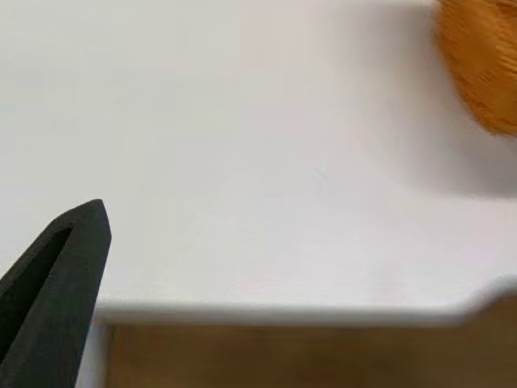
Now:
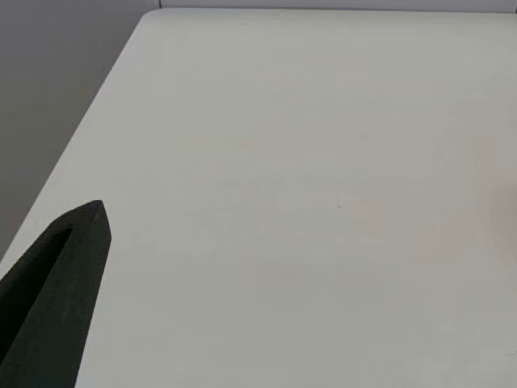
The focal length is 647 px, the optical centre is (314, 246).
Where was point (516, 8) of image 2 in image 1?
out of view
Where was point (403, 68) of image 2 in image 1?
out of view
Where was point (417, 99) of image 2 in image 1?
out of view
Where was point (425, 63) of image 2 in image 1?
out of view
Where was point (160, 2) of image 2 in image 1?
out of view
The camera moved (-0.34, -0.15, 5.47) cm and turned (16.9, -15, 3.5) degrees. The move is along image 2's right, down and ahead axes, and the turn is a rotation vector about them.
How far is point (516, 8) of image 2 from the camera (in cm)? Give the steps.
In image 1: out of view, so can't triangulate
Depth ≈ 73.6 cm
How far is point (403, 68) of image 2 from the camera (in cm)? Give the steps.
In image 1: out of view, so can't triangulate
Depth ≈ 62.8 cm
